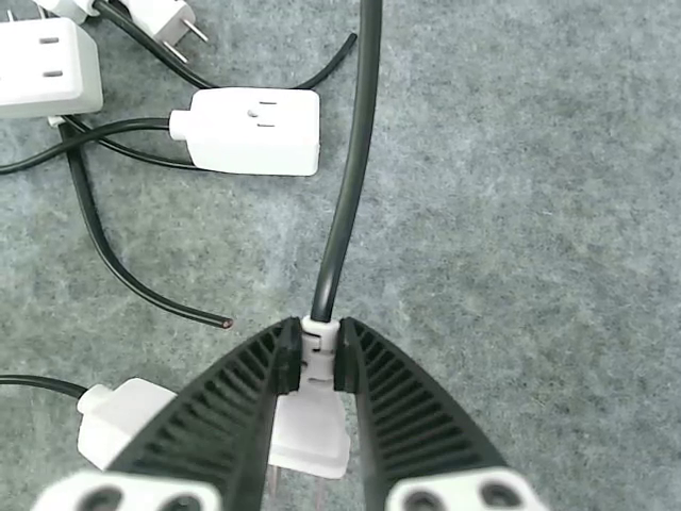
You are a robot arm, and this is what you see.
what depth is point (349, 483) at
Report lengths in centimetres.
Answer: 18.6
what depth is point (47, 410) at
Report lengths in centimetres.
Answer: 18.9
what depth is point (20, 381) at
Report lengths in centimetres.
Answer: 18.9
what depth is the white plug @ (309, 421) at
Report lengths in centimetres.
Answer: 12.4
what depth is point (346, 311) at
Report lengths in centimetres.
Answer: 19.6
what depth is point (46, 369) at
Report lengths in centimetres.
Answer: 19.1
